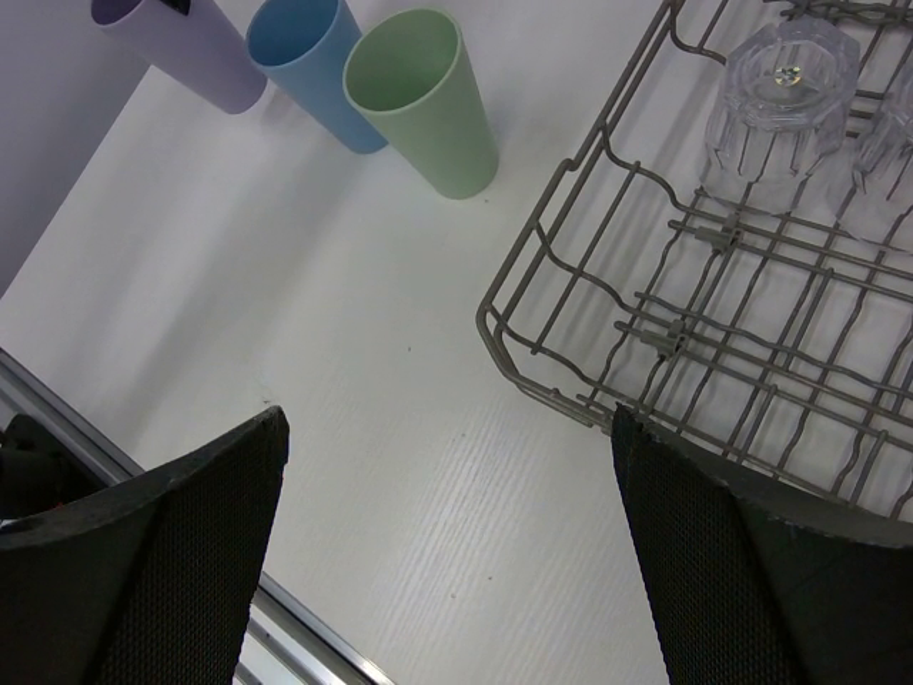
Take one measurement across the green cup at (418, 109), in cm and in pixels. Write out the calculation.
Actual size ≈ 7.6 cm
Endpoints: (373, 124), (478, 91)
Apparent size = √((478 - 373)² + (124 - 91)²) = 110 px
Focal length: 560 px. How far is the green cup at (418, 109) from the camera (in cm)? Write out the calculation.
Distance from the camera = focal length · actual size / apparent size = 560 · 7.6 / 110 = 38.7 cm
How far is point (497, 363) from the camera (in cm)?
31.0
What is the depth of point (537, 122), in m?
0.47
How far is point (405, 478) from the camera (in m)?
0.41
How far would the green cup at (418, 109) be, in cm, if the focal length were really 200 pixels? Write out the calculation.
Distance from the camera = focal length · actual size / apparent size = 200 · 7.6 / 110 = 13.8 cm
